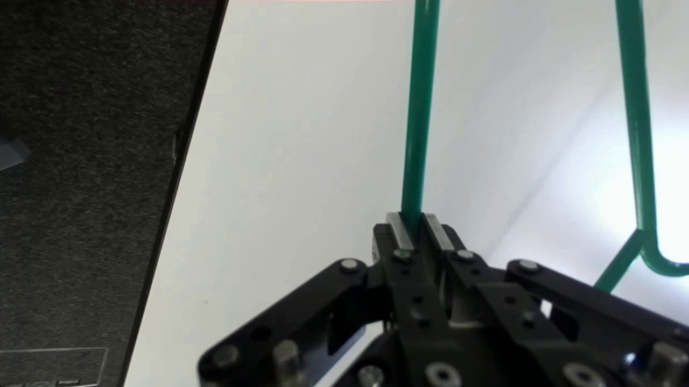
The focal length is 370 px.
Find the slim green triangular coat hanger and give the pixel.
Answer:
[419,118]

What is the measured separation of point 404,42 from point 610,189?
13.74 inches

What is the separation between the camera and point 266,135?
22.7 cm

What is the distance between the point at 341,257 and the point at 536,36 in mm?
223

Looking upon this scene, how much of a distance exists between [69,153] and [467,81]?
958 millimetres

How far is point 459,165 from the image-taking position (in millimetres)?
307

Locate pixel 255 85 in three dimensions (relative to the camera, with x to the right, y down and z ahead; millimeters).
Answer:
(-47, -61, 208)

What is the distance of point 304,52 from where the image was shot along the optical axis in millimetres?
208

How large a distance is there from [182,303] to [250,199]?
4.02 inches

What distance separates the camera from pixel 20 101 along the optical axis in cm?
78.7

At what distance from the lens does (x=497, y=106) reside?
28.7 centimetres

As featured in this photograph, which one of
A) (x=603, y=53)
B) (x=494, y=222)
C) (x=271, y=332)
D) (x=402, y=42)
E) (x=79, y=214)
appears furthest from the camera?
(x=79, y=214)

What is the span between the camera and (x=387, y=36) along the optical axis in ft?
0.727

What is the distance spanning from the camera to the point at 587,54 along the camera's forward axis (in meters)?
0.294

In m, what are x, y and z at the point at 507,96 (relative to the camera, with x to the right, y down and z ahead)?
(0.130, -0.075, 0.285)

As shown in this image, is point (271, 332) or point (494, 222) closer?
point (271, 332)

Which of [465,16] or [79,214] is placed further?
[79,214]

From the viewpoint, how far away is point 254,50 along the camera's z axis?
198 millimetres
